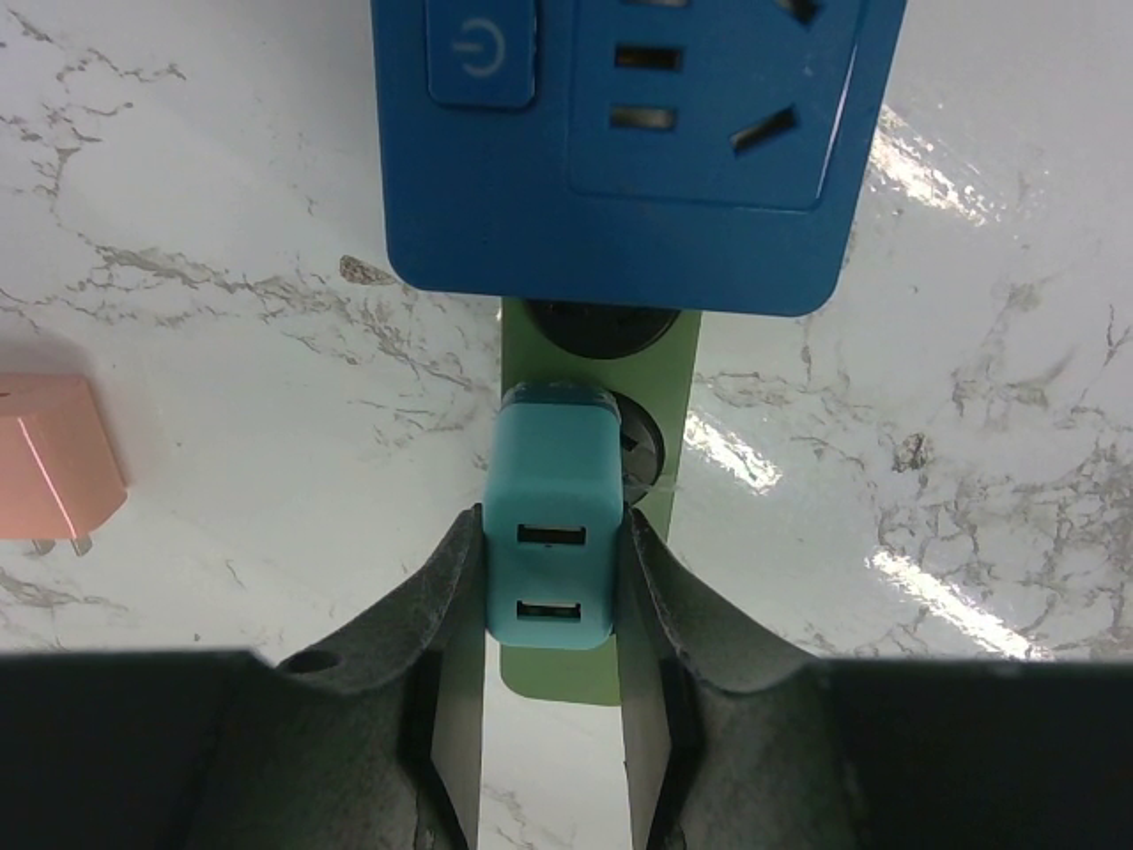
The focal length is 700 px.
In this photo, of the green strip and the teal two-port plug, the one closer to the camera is the teal two-port plug.
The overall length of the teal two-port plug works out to 5 cm.
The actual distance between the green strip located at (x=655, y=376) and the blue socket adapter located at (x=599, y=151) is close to 9 cm.
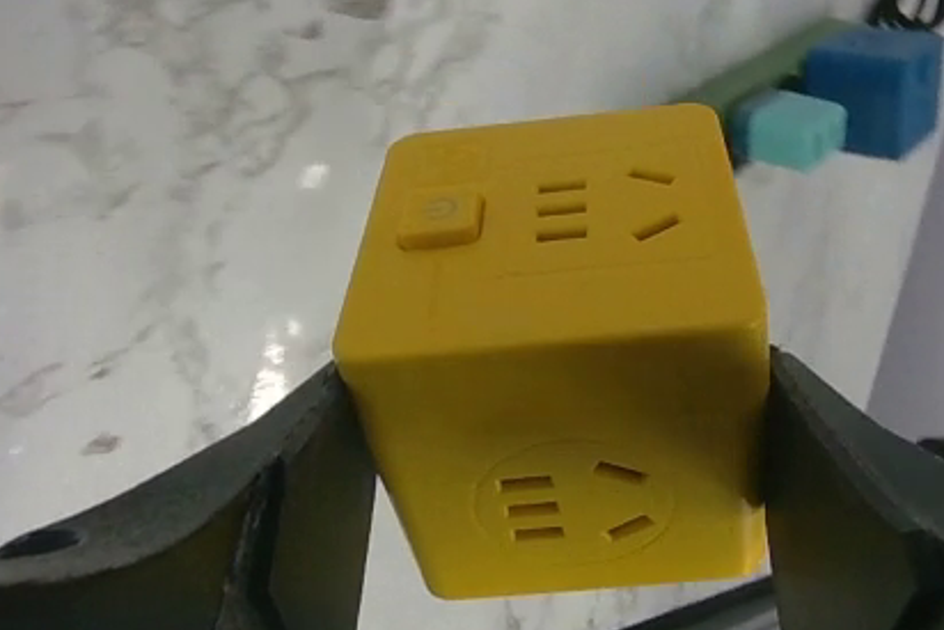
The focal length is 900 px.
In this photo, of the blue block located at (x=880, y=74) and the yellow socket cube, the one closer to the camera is the yellow socket cube.
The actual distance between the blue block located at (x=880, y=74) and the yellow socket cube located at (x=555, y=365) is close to 41 cm.
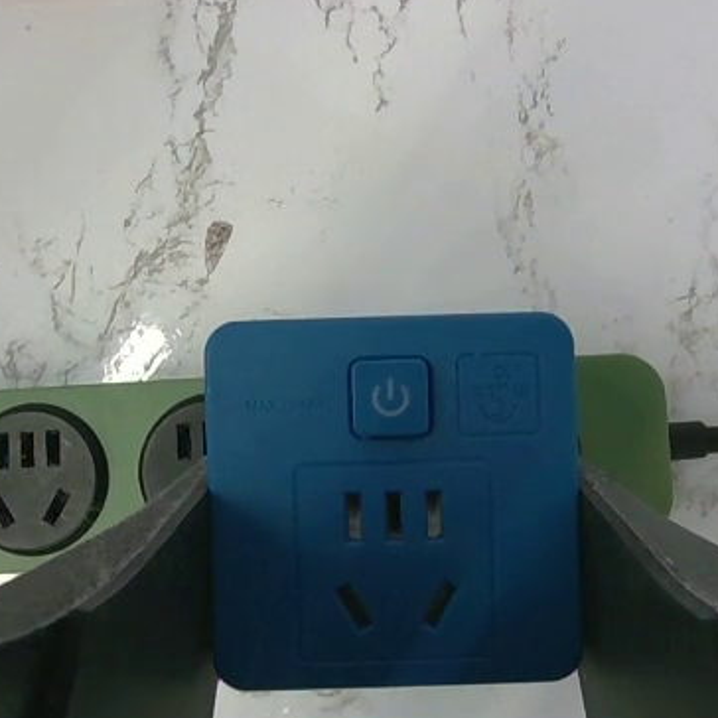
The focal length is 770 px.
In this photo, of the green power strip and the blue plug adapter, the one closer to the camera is the blue plug adapter.
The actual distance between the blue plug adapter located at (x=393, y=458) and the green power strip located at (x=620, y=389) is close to 9 cm.
